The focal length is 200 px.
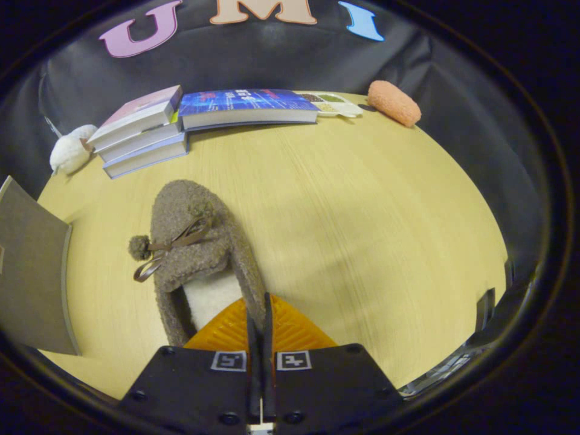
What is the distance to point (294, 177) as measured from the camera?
0.278m

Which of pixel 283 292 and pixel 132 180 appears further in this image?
pixel 132 180

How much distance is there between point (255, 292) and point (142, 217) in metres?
0.217

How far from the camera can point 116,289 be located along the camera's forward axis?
0.159m

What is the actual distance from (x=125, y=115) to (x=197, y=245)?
1.238 feet

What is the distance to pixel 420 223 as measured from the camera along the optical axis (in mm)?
255

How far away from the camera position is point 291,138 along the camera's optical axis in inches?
13.25

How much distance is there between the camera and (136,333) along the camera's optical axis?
0.438 feet

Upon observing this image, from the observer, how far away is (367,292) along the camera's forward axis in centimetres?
19.1

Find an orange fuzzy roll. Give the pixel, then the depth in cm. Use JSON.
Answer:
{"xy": [394, 101], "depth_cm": 39.9}

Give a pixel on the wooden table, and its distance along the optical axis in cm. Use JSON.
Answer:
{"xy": [365, 229], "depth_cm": 23.8}

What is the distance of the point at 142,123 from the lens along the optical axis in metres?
0.222

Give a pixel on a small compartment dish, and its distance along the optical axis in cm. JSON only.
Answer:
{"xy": [335, 104], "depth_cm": 44.2}

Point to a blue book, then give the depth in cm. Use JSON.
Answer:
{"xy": [247, 107], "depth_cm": 30.0}

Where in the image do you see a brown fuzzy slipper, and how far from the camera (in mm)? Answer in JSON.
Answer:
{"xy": [190, 241], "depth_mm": 135}

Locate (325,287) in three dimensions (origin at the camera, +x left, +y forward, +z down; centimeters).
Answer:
(-3.8, 19.1, 8.2)

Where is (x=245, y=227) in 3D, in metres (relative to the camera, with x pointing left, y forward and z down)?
(0.051, 0.224, 0.013)

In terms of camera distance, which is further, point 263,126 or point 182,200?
point 263,126

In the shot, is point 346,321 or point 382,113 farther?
point 382,113

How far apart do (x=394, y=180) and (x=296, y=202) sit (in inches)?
7.24

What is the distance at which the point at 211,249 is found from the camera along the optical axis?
0.449ft

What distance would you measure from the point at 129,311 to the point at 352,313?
0.252 meters
